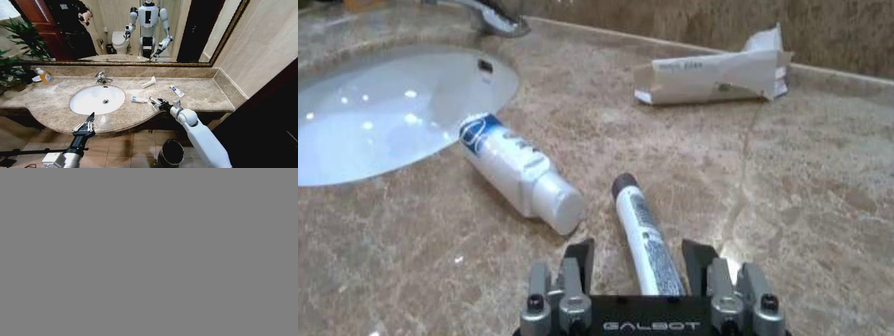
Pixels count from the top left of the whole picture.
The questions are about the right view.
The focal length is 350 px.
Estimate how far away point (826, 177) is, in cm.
27.2
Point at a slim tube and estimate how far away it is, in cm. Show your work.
Position in the image: (644, 235)
Edges: (628, 244), (660, 231)
Size in the image = sqrt((660 - 628)**2 + (244 - 231)**2) = 35 px
Real size ~ 2.2 cm
Depth = focal length * real size / size in the image = 350 * 2.2 / 35 = 22.0 cm
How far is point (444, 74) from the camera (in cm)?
62.6
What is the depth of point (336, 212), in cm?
30.4
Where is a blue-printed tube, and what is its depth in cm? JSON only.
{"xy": [518, 171], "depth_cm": 26.4}
